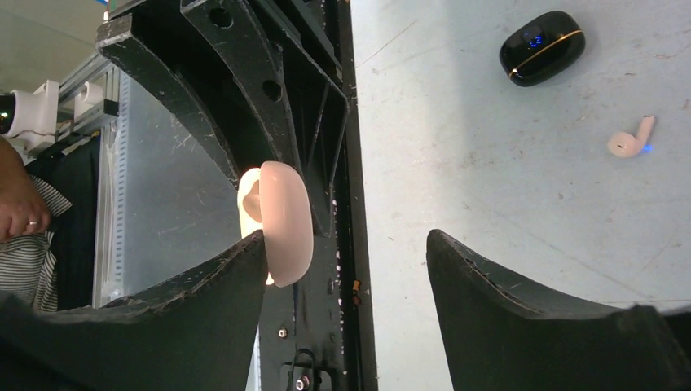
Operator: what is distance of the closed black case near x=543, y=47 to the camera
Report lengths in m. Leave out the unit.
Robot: 0.249
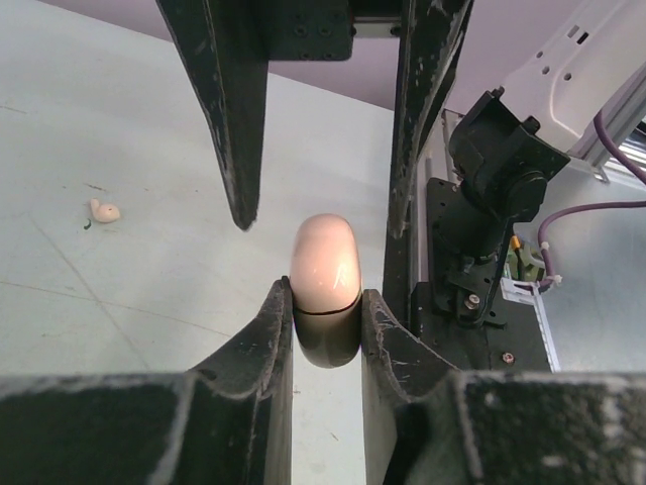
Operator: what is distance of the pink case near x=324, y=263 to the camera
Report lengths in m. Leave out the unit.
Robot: 0.131
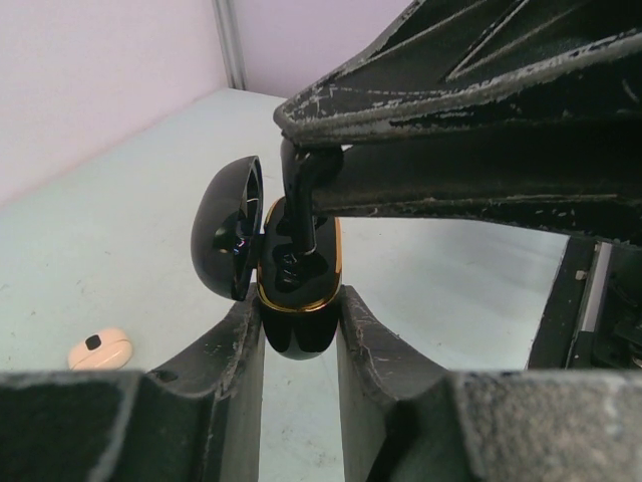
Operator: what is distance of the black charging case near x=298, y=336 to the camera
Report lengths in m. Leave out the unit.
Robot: 0.115
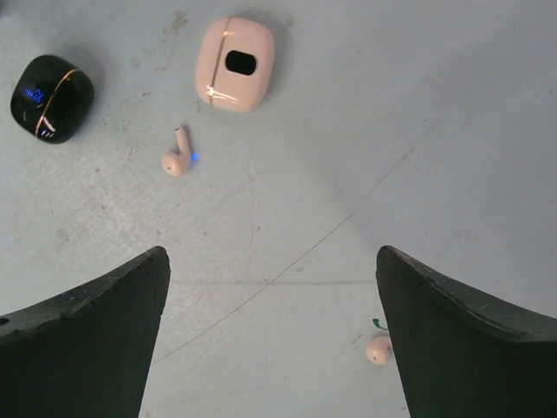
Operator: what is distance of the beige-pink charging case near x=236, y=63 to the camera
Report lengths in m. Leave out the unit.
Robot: 0.217
